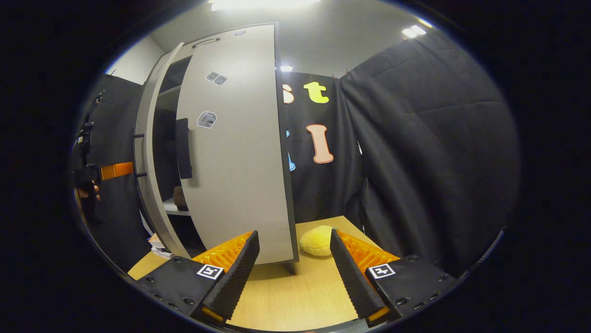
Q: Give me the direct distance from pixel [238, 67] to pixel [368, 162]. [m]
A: ~1.044 m.
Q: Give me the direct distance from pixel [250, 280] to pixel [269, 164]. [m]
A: ~0.478 m.
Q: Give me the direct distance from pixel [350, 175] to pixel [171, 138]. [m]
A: ~1.210 m.
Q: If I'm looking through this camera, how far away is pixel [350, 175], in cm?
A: ~114.0 cm.
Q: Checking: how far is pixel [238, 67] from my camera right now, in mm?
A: ~274 mm.
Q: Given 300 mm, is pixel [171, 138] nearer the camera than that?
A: No.
